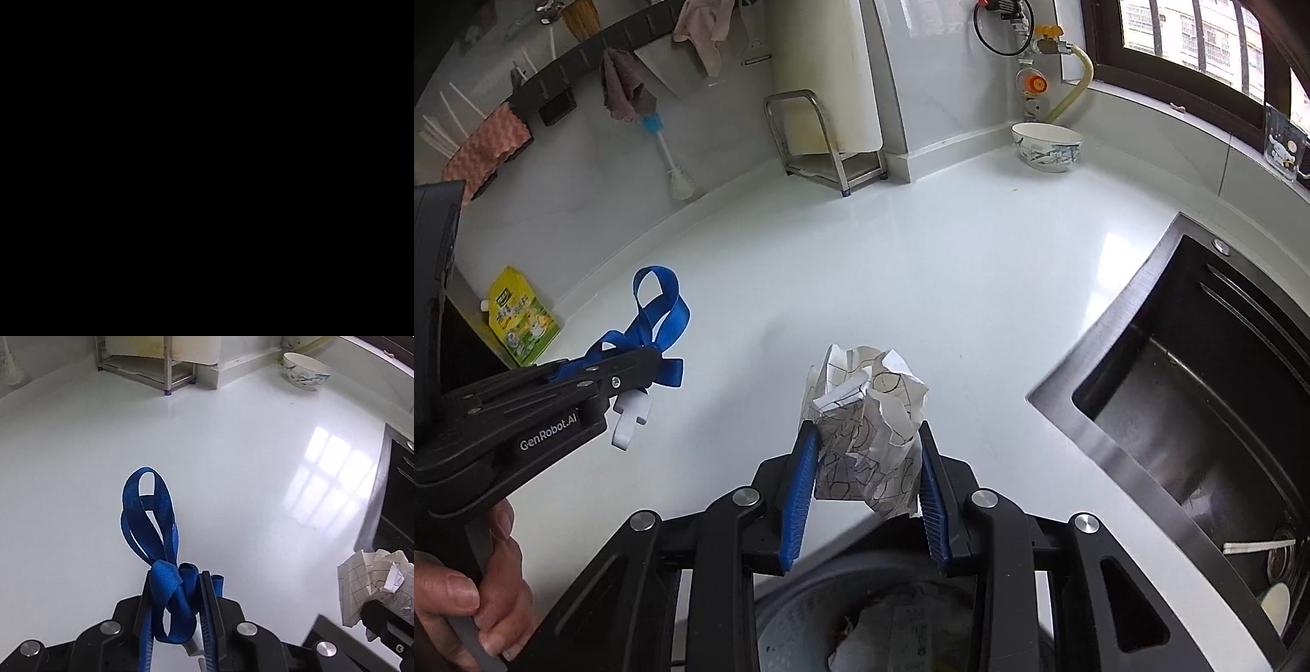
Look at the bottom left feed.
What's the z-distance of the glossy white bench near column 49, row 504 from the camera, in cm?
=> Somewhere near 26.3 cm.
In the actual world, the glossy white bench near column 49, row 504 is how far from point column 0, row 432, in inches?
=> My estimate is 9.3 in.
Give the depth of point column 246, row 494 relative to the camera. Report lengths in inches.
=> That's 12.0 in.
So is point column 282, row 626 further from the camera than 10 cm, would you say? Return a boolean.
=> True
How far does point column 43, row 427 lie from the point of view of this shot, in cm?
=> Looks like 35.5 cm.
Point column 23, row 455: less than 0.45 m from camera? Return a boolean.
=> True
